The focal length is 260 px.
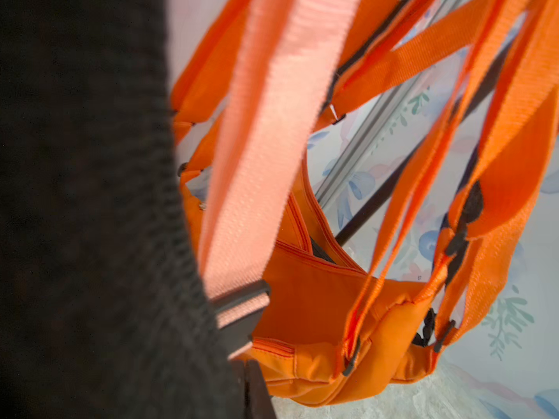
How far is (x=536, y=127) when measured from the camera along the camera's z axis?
0.137 m

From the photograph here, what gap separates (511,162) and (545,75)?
43mm

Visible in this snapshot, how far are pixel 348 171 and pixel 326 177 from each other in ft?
0.176

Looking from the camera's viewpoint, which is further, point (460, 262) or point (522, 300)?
point (522, 300)

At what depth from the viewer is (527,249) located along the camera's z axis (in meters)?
0.475

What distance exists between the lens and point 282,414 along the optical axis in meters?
0.339

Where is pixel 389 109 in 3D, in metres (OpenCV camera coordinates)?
(0.213, -0.184, 0.561)

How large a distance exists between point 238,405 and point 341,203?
656mm

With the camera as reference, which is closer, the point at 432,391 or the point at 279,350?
the point at 279,350

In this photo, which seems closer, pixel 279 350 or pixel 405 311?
pixel 405 311

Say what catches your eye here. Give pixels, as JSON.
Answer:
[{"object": "peach strap", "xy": [261, 126]}]

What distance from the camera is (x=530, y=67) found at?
110 millimetres

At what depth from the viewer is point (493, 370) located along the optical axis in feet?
1.766

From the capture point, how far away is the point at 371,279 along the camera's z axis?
0.166m

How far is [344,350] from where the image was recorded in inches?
7.01

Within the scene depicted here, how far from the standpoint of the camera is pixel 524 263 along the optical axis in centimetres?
48.2

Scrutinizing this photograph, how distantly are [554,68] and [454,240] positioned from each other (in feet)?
0.276

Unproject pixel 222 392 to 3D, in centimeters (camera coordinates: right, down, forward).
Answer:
(-1.4, 4.2, 6.1)
